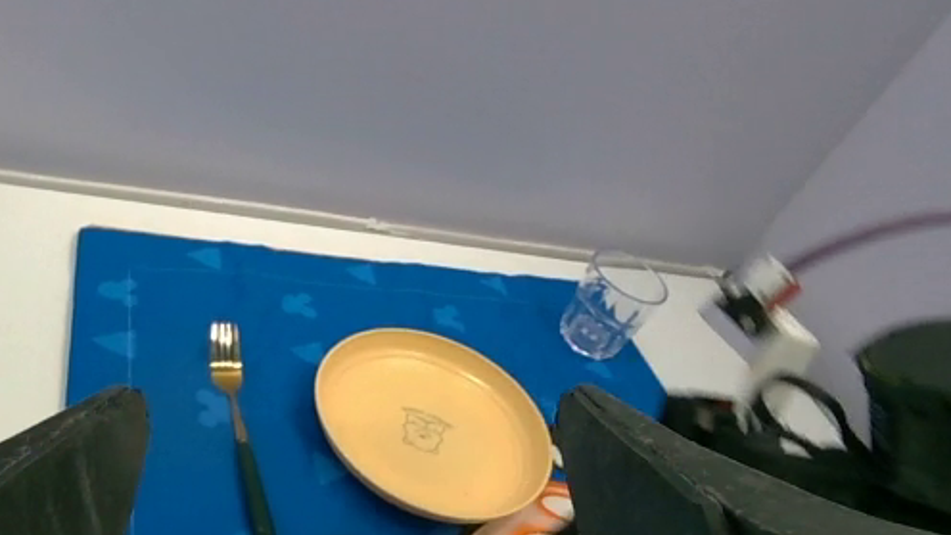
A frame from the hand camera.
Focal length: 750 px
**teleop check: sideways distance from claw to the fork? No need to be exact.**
I need to move sideways to line up with the fork, and the move is 93 mm left.

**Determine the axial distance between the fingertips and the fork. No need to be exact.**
The forward offset of the fork from the gripper's fingertips along the approach axis is 172 mm.

